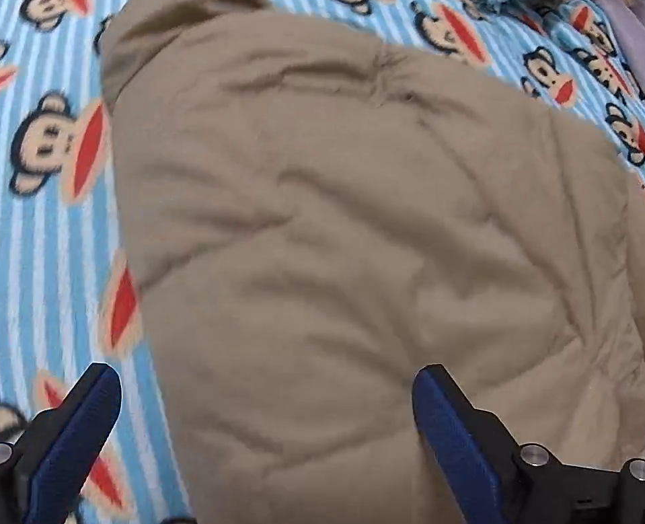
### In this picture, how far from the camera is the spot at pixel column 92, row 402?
83 millimetres

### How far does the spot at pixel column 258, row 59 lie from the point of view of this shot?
143 millimetres

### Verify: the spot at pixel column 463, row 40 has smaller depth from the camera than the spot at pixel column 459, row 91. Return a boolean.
false

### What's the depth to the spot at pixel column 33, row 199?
201 millimetres

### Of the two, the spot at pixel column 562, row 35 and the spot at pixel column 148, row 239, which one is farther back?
the spot at pixel column 562, row 35

